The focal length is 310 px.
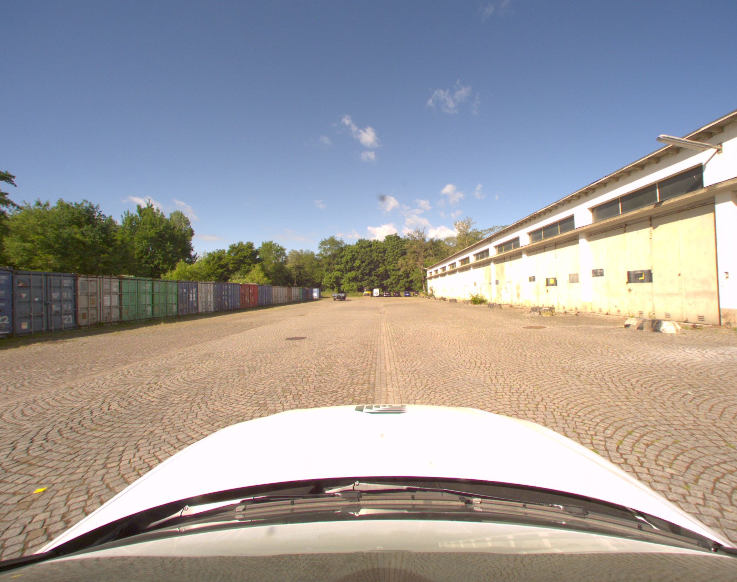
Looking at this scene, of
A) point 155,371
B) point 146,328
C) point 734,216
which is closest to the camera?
point 155,371

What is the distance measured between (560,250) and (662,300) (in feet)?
21.2

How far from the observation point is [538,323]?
11.6 meters

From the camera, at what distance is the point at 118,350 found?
989 cm

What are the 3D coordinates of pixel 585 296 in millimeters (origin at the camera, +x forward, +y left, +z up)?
(14386, -10202, -257)

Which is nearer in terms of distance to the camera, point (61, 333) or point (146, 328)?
point (61, 333)

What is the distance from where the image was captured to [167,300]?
21.0m

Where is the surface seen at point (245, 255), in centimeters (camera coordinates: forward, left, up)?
(7317, 2841, 811)

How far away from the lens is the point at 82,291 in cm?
1494

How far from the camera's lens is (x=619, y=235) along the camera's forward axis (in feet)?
40.4

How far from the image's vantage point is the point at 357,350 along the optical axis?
845 centimetres

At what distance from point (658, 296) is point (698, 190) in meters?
3.68

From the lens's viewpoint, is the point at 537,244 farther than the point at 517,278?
No

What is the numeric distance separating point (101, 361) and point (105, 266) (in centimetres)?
3679

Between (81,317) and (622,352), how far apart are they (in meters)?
20.4

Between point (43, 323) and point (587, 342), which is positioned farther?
point (43, 323)

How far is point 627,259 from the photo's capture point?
39.4 feet

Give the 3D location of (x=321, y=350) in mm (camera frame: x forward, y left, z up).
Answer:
(8540, 1253, -1591)

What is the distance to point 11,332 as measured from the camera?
39.7 feet

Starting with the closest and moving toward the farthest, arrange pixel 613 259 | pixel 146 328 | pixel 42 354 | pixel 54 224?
pixel 42 354, pixel 613 259, pixel 146 328, pixel 54 224

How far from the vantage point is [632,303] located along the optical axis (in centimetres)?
1185

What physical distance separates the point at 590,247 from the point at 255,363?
49.2 feet

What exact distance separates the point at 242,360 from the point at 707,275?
13343 millimetres
